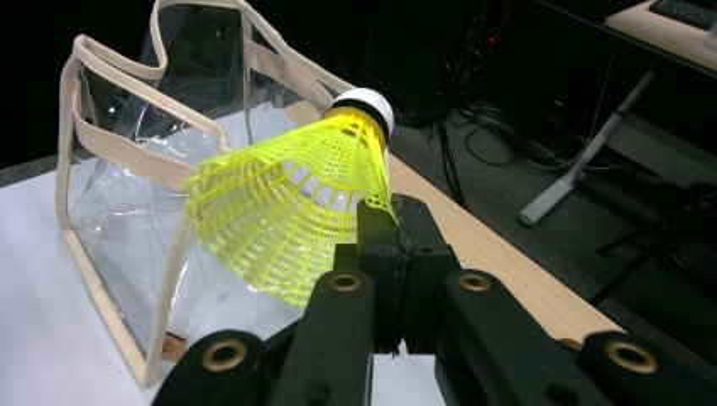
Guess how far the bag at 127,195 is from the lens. 40.2 centimeters
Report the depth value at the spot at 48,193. 41.2 centimeters
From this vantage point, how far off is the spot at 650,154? 129.3 centimeters
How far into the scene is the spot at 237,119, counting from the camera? 54.5 centimeters
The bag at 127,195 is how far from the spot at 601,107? 167.9 centimeters
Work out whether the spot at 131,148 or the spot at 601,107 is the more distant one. the spot at 601,107
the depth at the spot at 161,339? 27.8 centimeters
